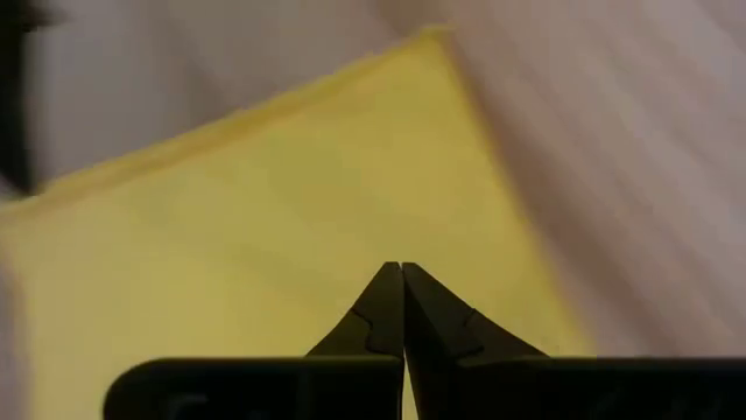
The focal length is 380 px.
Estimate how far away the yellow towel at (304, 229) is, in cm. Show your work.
Real size ~ 31.1 cm
Edge pixels: (16, 282), (512, 191)
Size in the image = sqrt((512 - 16)**2 + (282 - 191)**2) = 504 px
Distance = focal length * real size / size in the image = 380 * 31.1 / 504 = 23.4 cm
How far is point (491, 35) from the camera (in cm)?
21.9
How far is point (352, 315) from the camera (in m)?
0.07
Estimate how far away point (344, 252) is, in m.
0.21
